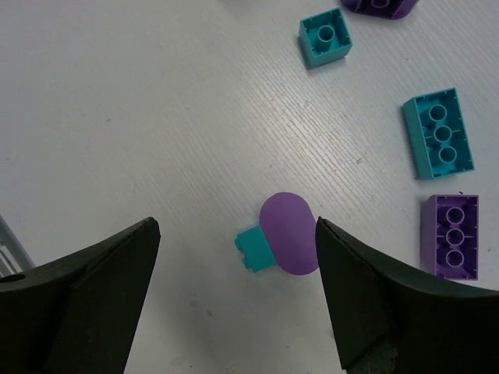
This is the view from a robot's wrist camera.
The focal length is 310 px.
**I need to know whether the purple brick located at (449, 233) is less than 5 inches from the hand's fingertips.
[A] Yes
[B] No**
[B]

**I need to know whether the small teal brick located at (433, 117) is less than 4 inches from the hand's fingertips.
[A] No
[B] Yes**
[A]

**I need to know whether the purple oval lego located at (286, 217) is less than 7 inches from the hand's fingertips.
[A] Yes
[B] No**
[A]

